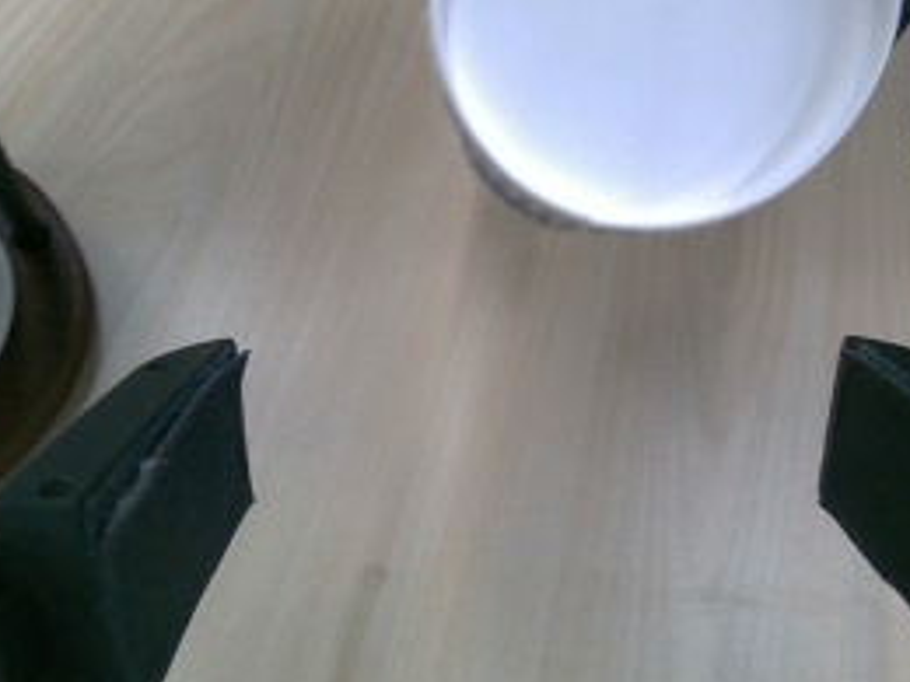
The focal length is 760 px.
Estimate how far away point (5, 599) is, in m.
0.064
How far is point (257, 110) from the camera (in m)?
0.233
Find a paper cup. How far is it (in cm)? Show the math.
Position in the image: (659, 43)
Edges: (439, 71), (880, 71)
Apparent span = 880 - 439 = 441 px
Actual span ≈ 5.6 cm
Distance = focal length * actual span / apparent span = 760 * 5.6 / 441 = 9.7 cm
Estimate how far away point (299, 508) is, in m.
0.180
